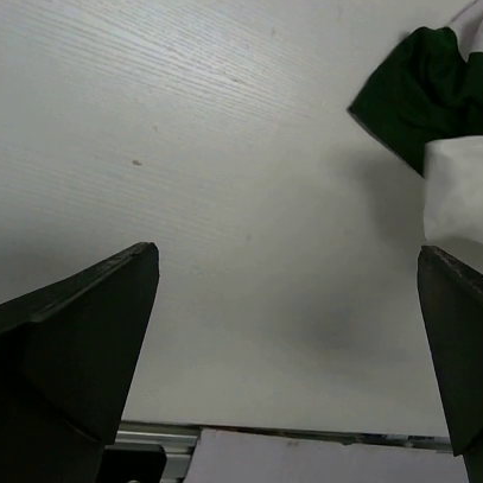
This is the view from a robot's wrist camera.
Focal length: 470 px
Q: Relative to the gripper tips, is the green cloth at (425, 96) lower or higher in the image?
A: higher
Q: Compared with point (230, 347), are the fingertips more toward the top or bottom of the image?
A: top
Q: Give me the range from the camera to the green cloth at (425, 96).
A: 0.434 m
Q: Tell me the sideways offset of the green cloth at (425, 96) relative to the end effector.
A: 0.119 m to the right
